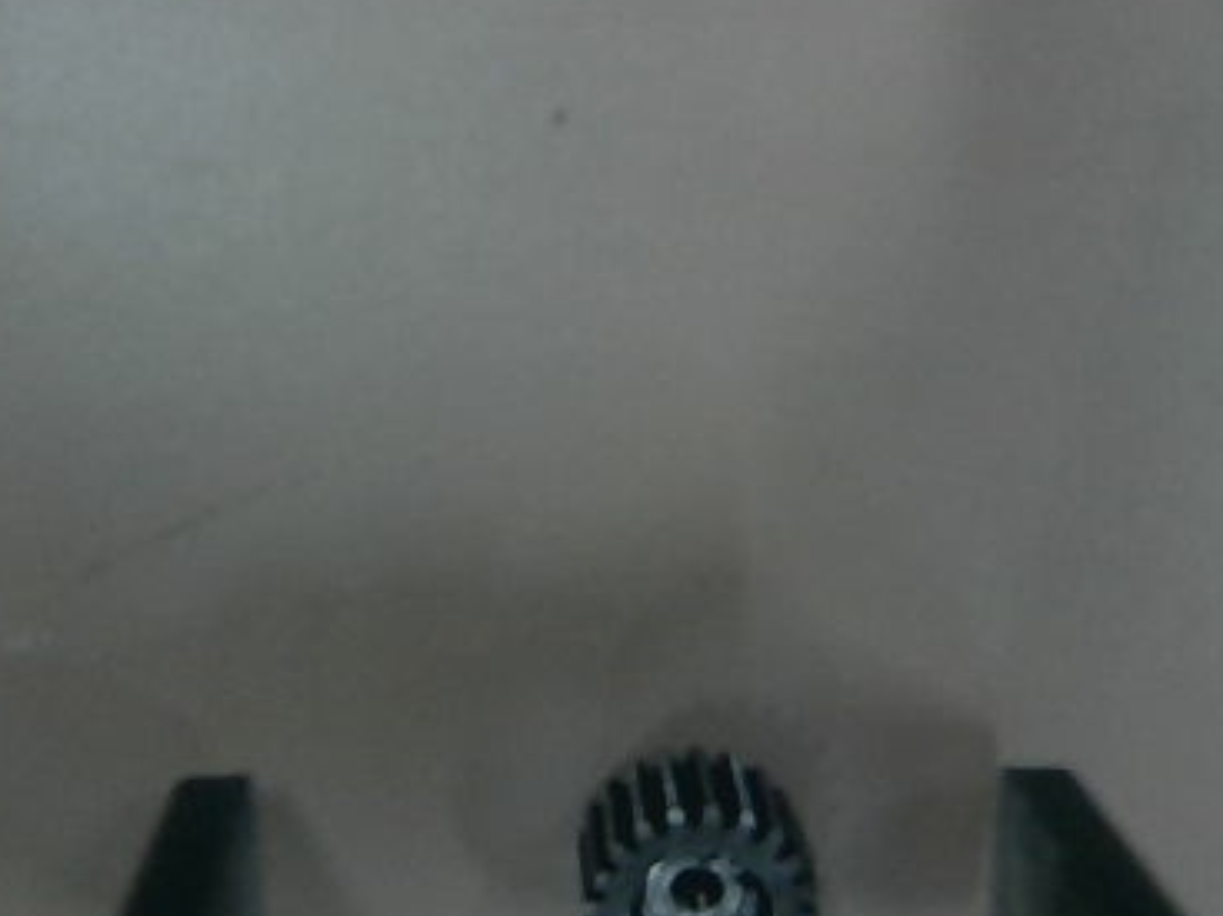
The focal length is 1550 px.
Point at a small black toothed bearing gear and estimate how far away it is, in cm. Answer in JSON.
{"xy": [694, 854], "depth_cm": 14.5}
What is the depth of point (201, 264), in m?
0.139
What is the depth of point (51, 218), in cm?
13.8
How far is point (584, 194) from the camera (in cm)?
13.8
